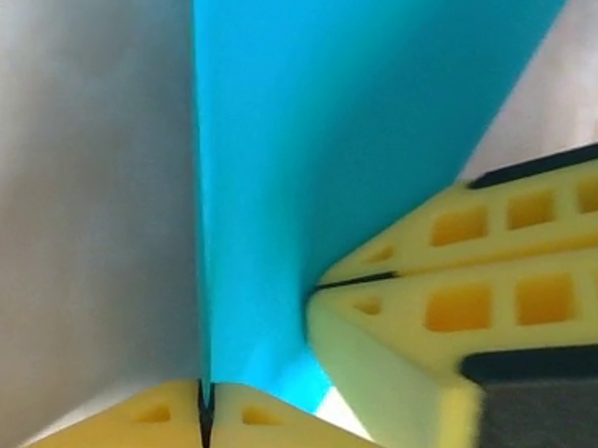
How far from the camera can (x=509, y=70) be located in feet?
0.510

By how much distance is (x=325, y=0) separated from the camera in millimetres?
109

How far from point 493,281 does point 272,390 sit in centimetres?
4.3

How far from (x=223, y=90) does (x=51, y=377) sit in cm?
5.2

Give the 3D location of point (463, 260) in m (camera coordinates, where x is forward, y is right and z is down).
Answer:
(0.112, 0.027, 0.006)

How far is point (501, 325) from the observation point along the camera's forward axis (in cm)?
9.5

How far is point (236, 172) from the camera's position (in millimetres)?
101

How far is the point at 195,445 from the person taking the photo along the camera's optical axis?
0.237 ft

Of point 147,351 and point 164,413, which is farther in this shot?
point 147,351

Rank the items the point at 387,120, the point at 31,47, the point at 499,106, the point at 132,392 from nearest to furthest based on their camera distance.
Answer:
the point at 31,47 → the point at 132,392 → the point at 387,120 → the point at 499,106

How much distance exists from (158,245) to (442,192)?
5.9 cm

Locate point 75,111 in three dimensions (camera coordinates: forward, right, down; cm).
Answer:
(8.7, -3.2, -1.6)

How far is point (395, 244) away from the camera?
0.121 meters

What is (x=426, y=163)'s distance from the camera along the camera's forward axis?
139 millimetres

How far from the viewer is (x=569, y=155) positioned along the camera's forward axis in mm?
126

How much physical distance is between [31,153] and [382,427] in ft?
0.233

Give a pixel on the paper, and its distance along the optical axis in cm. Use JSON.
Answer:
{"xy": [392, 33], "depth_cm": 12.3}

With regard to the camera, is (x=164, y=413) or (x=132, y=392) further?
(x=132, y=392)
